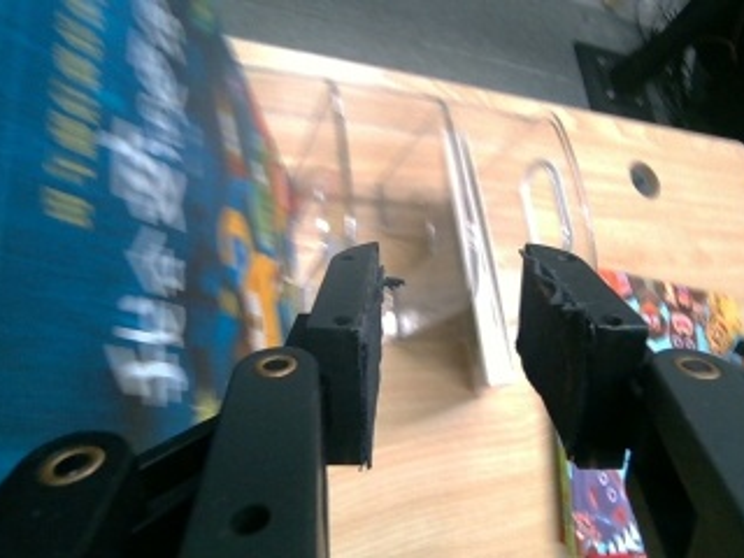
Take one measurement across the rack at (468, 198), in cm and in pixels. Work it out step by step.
Actual size ≈ 19.2 cm
Edge pixels: (392, 341), (432, 95)
Size in pixels = sqrt((432 - 392)^2 + (341 - 95)^2) = 249 px
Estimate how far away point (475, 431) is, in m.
0.42
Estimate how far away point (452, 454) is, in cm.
40.4
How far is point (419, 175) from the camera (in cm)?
47.8
